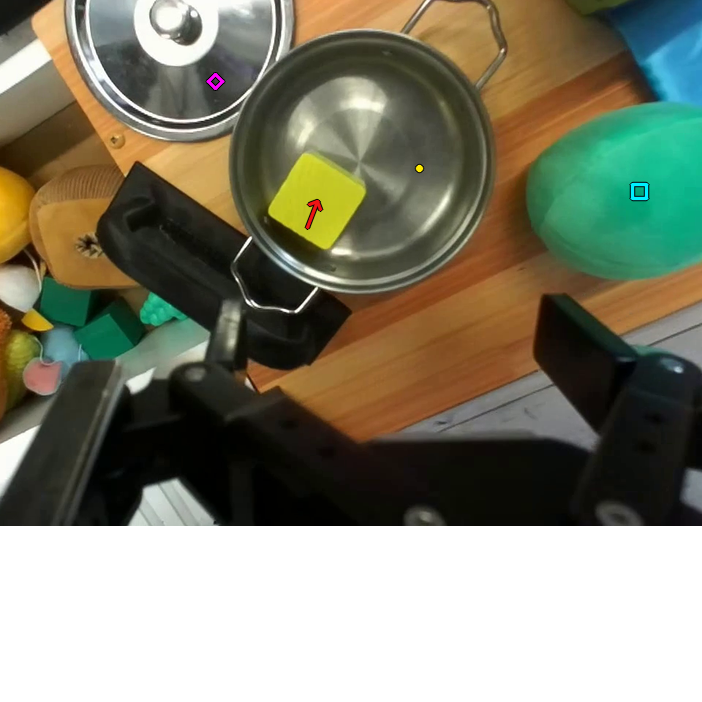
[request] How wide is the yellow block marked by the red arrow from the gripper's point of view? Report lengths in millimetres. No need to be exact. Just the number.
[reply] 32
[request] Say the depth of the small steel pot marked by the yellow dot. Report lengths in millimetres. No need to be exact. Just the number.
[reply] 245
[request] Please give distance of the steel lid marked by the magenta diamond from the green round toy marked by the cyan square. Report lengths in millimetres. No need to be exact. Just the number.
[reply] 179
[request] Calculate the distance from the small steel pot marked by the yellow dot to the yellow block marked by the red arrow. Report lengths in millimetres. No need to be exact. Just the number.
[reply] 53
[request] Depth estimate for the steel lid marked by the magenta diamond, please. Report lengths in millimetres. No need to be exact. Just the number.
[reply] 245
